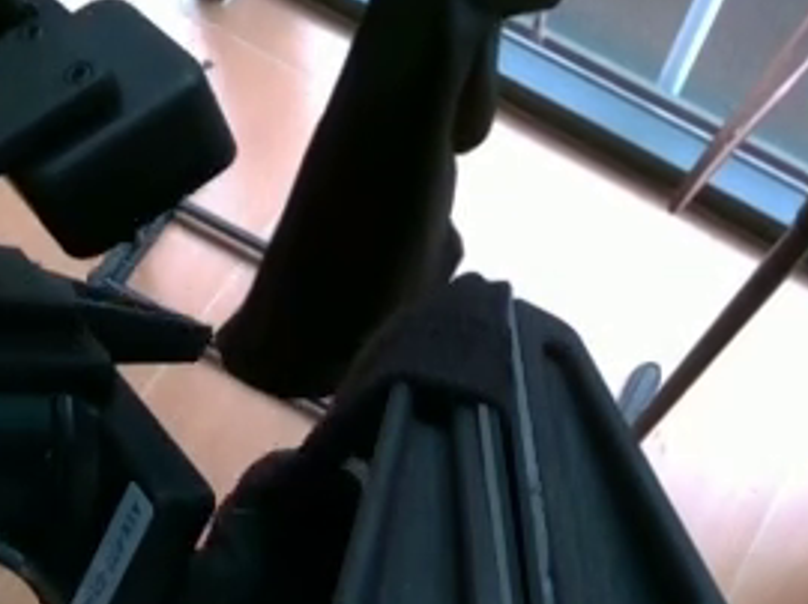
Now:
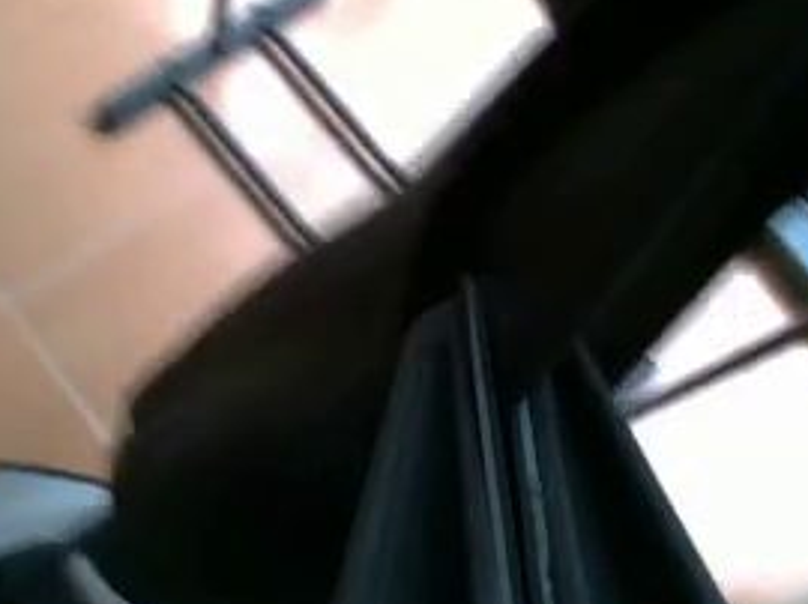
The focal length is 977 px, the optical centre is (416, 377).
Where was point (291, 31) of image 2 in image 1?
[197, 194]
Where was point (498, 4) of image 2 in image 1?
hidden
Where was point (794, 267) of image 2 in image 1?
[751, 216]
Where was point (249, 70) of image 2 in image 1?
[172, 246]
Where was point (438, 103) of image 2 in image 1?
hidden
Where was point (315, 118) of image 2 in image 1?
[248, 264]
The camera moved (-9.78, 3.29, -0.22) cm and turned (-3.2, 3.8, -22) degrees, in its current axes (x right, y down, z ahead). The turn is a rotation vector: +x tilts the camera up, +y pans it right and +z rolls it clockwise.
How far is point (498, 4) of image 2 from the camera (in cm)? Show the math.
In image 1: hidden, so can't triangulate
Depth ≈ 148.3 cm
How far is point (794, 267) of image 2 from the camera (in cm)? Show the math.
In image 1: (751, 216)
Lens distortion: small
Corrected for the turn = (751, 216) rotated by (3.2, -3.8, 22) degrees = (729, 289)
Shift in x = 729 − 794 = -65 px
Pixels from centre = 729 − 416 = 313 px
Depth = (focal length × move right − pixels from centre × move ahead) / shift = (977 × (-9.78) − 313 × (-0.22)) / (-65) = (-9555.06 − (-68.86)) / (-65) = -9486.2 / (-65) = 145.9 cm
